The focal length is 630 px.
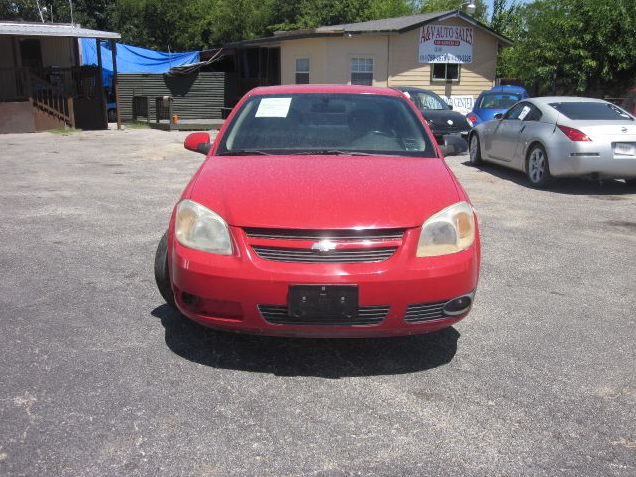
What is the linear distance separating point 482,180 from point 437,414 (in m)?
7.96

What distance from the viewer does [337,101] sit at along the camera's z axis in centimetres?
473

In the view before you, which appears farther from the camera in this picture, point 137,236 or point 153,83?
point 153,83

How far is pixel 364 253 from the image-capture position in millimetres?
3223

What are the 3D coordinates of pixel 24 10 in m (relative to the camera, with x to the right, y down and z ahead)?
(-19.77, -15.36, 42.26)

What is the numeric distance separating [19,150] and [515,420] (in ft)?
45.6

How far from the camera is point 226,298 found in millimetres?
3229

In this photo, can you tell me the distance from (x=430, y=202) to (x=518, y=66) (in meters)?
22.5

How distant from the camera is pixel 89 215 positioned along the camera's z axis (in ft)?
24.3

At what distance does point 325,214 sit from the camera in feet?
10.8

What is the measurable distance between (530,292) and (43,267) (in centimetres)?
401

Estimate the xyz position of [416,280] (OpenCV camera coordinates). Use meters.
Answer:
(0.50, 0.21, 3.20)

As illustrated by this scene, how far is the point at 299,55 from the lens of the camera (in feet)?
75.3

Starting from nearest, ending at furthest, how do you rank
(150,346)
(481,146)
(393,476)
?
1. (393,476)
2. (150,346)
3. (481,146)

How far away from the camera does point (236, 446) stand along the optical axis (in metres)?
2.77

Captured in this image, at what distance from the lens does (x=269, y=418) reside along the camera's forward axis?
3005 millimetres

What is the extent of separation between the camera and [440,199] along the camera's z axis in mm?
3525

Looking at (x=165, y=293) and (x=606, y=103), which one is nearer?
(x=165, y=293)

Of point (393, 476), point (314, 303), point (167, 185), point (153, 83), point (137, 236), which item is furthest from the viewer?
point (153, 83)

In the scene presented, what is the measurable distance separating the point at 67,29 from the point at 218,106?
25.5 ft

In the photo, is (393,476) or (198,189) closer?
(393,476)

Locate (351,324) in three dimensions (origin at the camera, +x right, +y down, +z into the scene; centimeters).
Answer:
(17, 44, 323)

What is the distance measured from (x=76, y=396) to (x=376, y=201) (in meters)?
1.85
